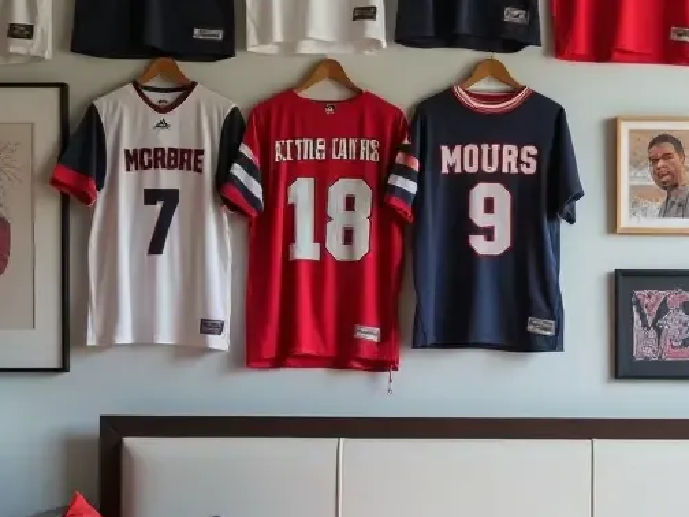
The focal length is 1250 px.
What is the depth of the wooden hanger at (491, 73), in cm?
327.0
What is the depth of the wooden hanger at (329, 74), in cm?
326.8
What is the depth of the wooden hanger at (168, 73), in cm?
327.5
